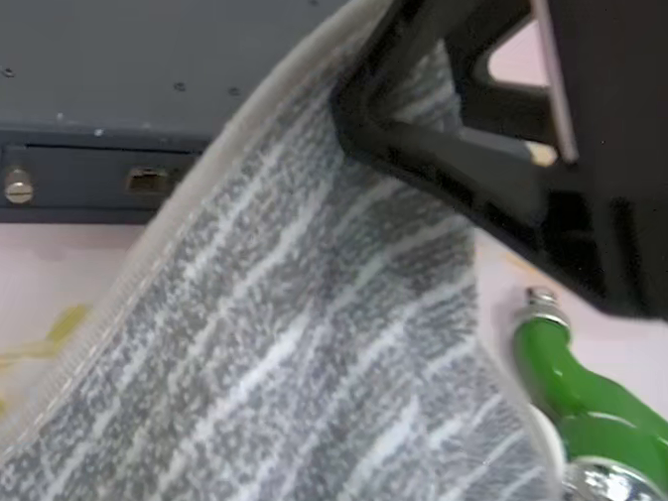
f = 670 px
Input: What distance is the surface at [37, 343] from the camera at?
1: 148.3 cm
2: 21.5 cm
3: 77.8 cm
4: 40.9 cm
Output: 2
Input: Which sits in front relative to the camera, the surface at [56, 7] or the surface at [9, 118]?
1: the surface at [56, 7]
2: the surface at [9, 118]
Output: 2
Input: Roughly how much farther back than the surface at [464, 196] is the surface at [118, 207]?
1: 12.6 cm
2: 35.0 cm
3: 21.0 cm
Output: 1
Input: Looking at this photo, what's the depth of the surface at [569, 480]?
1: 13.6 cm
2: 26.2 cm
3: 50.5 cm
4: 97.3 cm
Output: 2
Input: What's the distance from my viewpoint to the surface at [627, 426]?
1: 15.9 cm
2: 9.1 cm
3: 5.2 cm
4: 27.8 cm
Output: 4
